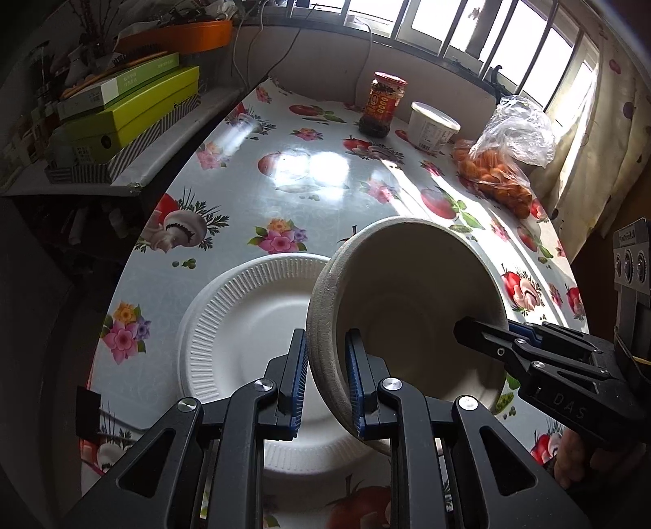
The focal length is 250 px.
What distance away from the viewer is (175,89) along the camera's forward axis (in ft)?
1.037

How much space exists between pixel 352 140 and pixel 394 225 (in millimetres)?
356

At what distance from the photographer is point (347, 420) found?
0.277ft

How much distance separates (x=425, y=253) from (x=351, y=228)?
5.64 inches

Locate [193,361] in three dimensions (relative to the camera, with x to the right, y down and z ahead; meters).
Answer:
(-0.089, 0.060, 0.147)

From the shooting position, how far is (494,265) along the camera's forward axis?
30.9 centimetres

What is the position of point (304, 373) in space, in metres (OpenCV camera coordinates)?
(-0.008, 0.040, 0.095)

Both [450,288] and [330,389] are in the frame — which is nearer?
[330,389]

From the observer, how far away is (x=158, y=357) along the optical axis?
165mm

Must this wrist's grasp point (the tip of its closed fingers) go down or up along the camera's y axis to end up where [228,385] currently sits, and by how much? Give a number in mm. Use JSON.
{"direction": "down", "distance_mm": 43}

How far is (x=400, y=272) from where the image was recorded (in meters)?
0.153

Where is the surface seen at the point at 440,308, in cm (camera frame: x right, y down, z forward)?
(8.1, 2.4, 15.9)

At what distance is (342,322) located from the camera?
0.445ft

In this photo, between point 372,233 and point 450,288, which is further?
point 450,288

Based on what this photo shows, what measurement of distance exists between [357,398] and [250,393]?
0.035 meters

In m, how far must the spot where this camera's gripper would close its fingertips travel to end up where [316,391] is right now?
0.065

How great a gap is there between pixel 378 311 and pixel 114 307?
0.744ft

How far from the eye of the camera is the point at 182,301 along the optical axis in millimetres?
196

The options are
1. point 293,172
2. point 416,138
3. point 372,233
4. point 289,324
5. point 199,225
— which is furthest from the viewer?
point 416,138

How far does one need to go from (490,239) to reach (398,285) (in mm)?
299

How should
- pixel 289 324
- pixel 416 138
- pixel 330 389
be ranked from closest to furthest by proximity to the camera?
pixel 330 389
pixel 289 324
pixel 416 138

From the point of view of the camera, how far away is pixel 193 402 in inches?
2.60

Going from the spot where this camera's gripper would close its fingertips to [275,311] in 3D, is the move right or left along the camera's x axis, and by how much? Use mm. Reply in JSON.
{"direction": "left", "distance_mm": 38}

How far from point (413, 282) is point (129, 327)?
0.772ft

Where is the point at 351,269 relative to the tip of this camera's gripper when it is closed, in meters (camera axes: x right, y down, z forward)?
(0.013, -0.037, -0.013)

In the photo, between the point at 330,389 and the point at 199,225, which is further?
the point at 199,225

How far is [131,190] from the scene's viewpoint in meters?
0.262
